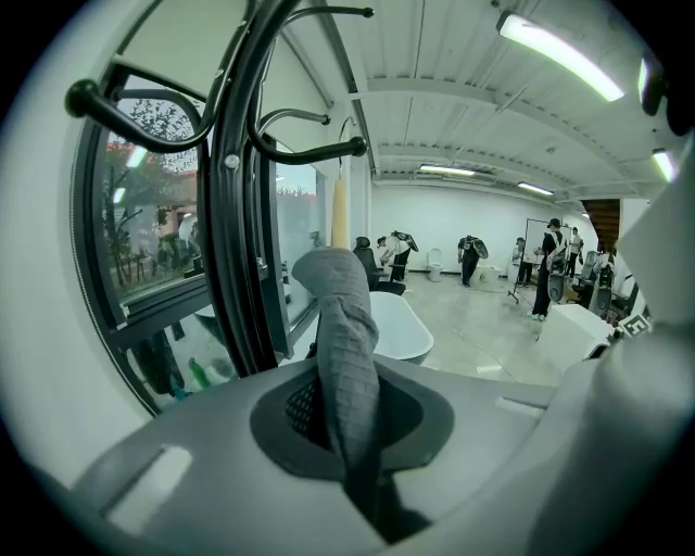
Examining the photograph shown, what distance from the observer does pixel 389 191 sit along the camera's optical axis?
3.973m

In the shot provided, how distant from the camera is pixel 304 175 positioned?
3.713 feet

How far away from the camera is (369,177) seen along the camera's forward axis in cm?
329.6

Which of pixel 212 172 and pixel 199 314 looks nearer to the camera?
pixel 212 172

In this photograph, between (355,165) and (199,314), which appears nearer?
(199,314)

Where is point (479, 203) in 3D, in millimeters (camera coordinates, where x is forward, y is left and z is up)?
(3441, -3487, 1892)

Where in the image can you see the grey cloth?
(345, 349)

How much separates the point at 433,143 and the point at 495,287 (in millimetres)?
3572

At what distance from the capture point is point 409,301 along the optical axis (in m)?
2.849

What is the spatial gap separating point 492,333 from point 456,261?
2.757 metres

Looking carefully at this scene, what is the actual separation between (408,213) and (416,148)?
1.703 meters

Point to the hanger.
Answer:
[339,212]

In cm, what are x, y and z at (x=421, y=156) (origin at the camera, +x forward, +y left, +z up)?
(255.1, -140.4, 224.2)

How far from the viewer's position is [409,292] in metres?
3.225

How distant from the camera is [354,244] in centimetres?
239.3

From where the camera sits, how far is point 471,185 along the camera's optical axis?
3.231 meters

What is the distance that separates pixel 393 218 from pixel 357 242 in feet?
7.667

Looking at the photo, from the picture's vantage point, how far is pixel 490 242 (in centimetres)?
361.9
